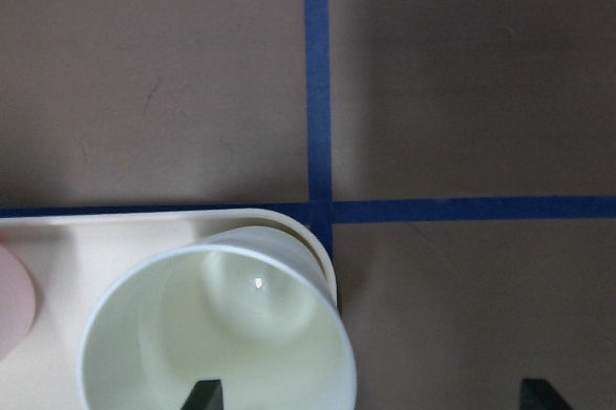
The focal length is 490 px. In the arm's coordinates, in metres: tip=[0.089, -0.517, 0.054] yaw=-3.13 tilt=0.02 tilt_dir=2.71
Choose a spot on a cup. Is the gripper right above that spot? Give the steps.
Cup: pixel (234, 307)
Going straight down, the gripper lands at: (364, 324)
Gap right in the image ≈ -0.058 m
Gap up in the image ≈ 0.011 m
Image right, in the arm's axes = (cos(yaw), sin(yaw)) = (cos(-3.13), sin(-3.13)) = (-1.000, -0.012)
Image up, in the arm's axes = (-sin(yaw), cos(yaw)) = (0.012, -1.000)
Move = gap right × image right + gap up × image up = -0.058 × (-1.000, -0.012) + 0.011 × (0.012, -1.000) = (0.058, -0.010) m
Target = tip + move = (0.089, -0.517) + (0.058, -0.010) = (0.147, -0.527) m
Distance to move = √(0.058² + (-0.010)²) = 0.059 m
Lined up (within 0.02 m)? 0.059 ≥ 0.02, so no
